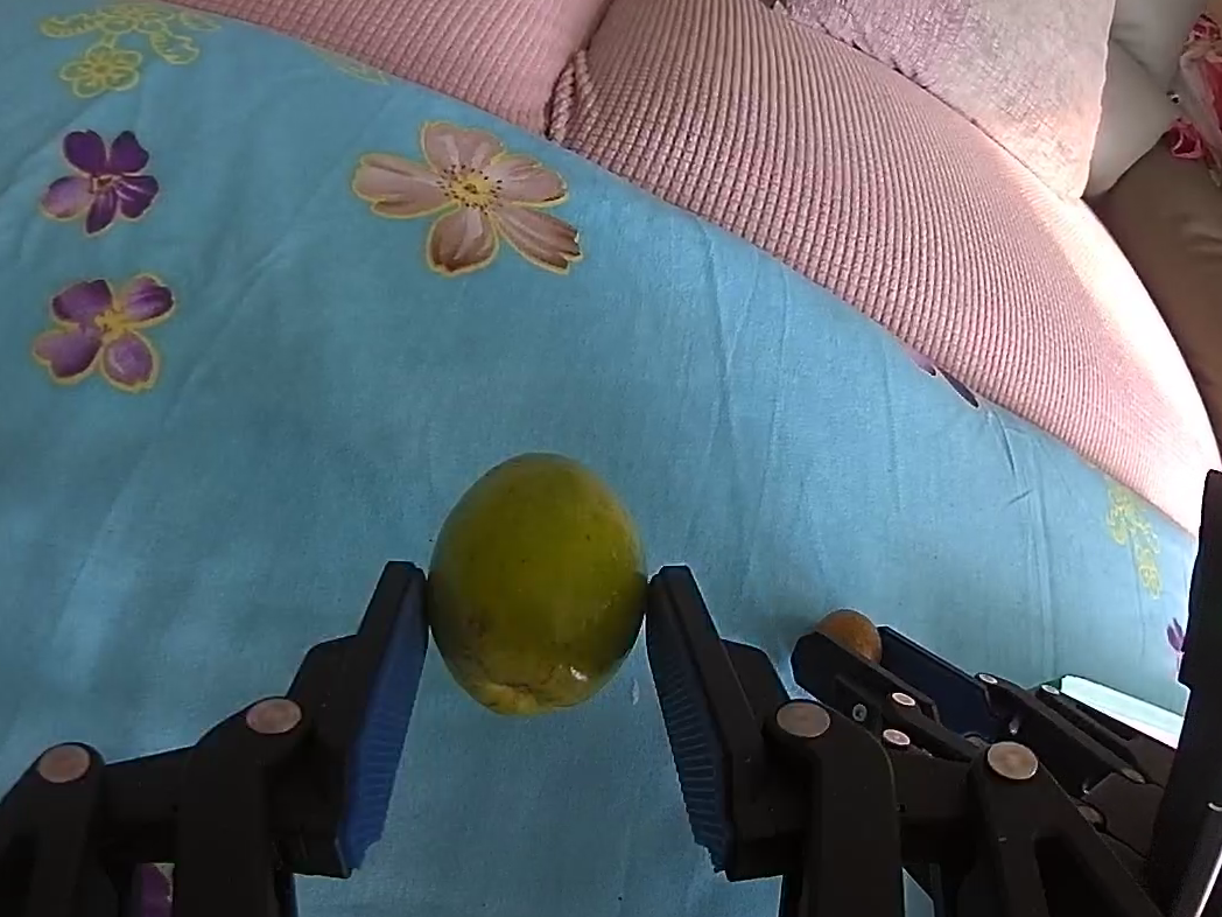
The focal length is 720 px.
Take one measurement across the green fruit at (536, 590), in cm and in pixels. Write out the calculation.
Actual size ≈ 4.5 cm
Opposite edges: (536, 454), (536, 713)
Apparent size = 713 - 454 = 259 px
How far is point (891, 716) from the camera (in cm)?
15.0
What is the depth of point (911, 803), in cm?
6.2
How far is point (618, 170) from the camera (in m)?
0.366
